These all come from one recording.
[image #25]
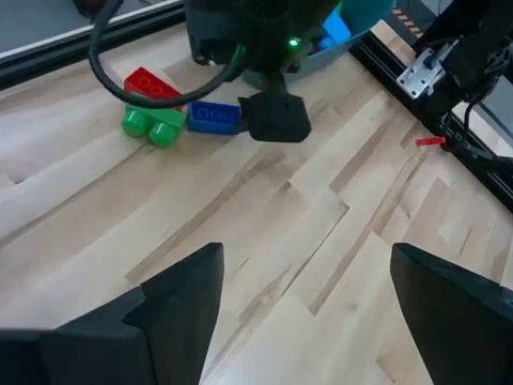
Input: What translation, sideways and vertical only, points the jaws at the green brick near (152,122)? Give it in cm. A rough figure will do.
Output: left by 15 cm and up by 0 cm
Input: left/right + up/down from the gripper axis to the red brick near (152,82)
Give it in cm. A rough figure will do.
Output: left by 16 cm and up by 4 cm
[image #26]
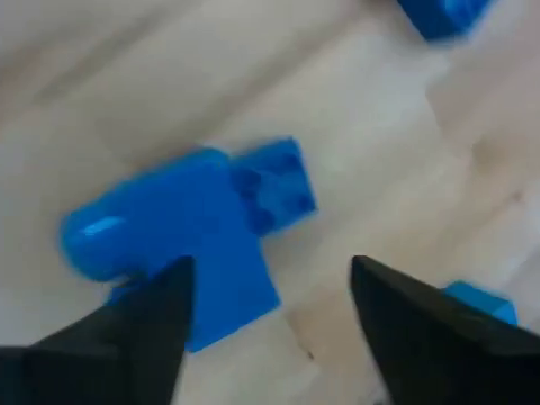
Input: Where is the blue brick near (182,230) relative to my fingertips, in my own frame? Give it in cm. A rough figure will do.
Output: left by 3 cm, up by 1 cm and forward by 1 cm
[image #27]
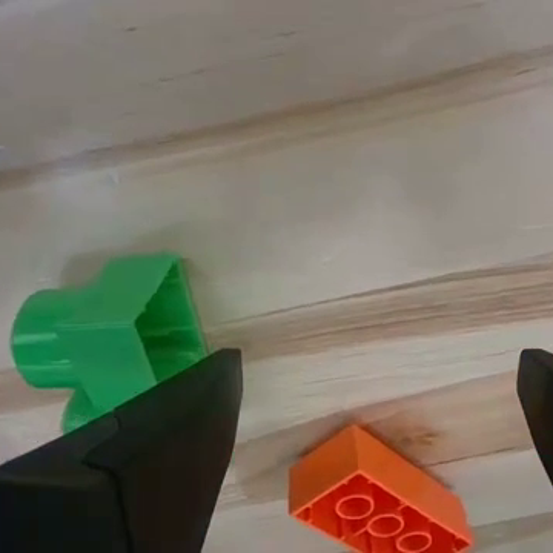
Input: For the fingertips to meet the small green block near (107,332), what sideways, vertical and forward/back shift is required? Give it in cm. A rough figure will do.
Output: left by 6 cm, up by 1 cm and forward by 0 cm
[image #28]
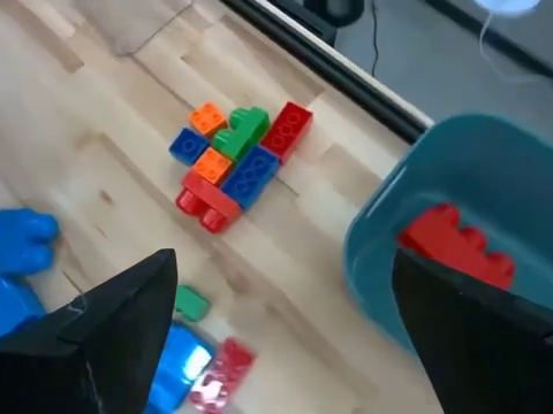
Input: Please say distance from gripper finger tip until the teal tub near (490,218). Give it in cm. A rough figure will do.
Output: roughly 34 cm
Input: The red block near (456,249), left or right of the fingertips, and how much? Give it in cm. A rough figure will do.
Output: right by 17 cm
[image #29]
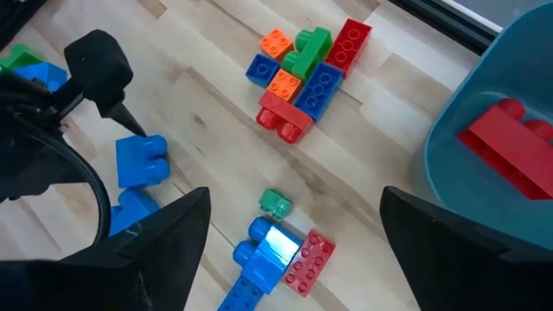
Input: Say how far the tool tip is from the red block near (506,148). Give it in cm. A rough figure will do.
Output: roughly 26 cm
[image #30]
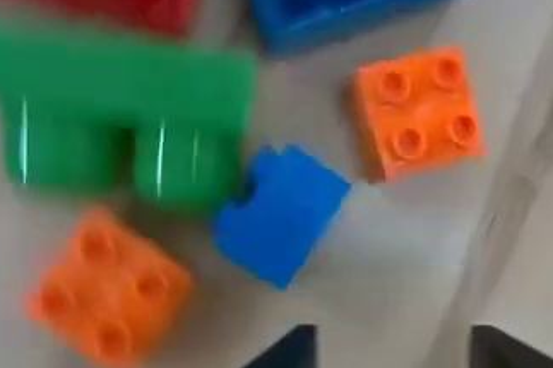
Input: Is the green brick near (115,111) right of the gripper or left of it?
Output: left
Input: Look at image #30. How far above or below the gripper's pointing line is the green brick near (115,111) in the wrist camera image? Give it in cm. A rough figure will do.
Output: up by 4 cm
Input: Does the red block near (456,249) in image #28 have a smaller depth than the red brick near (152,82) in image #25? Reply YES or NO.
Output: YES
